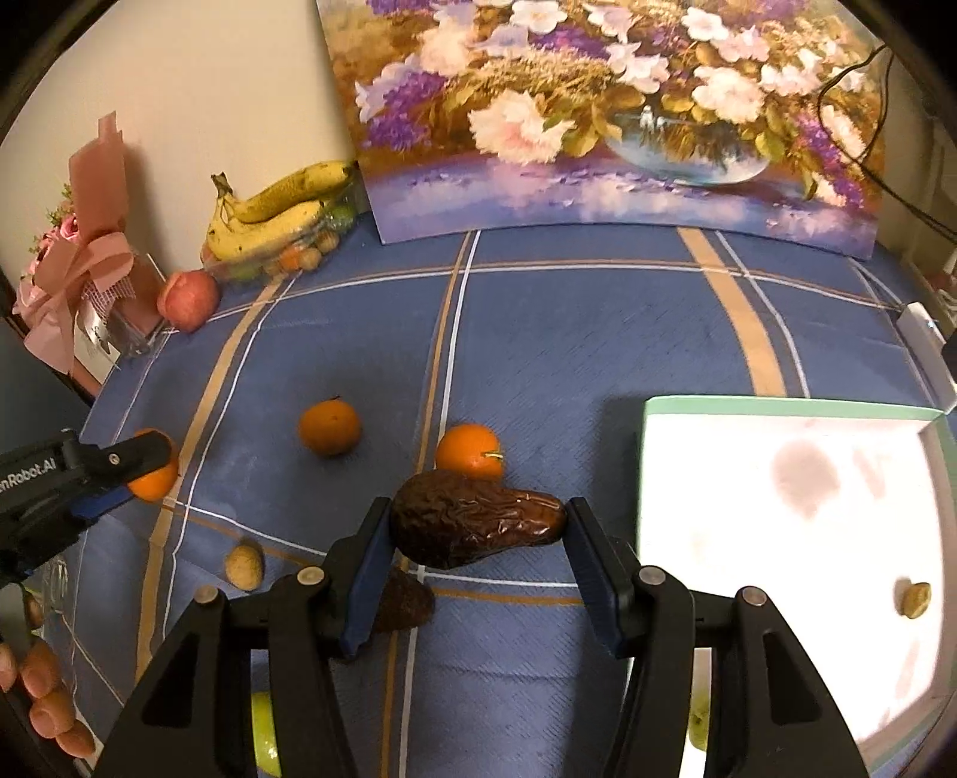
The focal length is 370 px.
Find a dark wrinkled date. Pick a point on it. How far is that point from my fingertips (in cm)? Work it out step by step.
Where the fingertips would meet: at (479, 512), depth ≈ 12.9 cm
Dark wrinkled date: at (450, 519), depth ≈ 10.1 cm
Forward = object depth - fingertip depth = 10.1 - 12.9 = -2.8 cm
Right of the fingertips ≈ -0.9 cm
Down from the fingertips ≈ -0.6 cm
Total distance = √(forward² + right² + down²) = √((-2.8)² + (-0.9)² + (-0.6)²) = 3.0 cm
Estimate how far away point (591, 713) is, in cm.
11.5
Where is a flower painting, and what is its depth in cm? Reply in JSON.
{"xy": [486, 112], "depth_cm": 23.2}
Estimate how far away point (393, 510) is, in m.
0.107
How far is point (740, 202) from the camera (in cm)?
23.7
